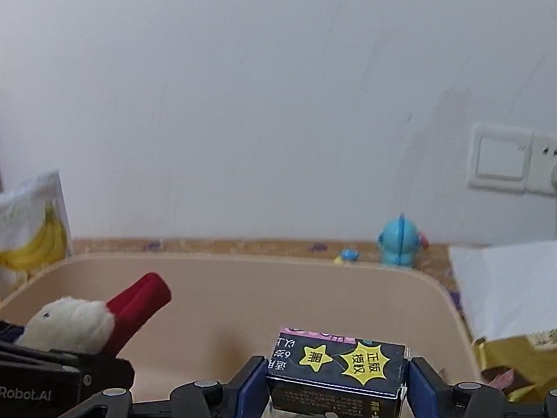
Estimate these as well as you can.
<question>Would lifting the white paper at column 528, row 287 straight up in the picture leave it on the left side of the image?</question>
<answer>no</answer>
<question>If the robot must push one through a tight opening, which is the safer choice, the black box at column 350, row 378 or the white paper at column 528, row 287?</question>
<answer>the black box</answer>
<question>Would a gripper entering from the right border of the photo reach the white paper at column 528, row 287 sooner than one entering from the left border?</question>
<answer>yes</answer>
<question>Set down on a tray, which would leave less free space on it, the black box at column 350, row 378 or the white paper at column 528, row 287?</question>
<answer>the white paper</answer>
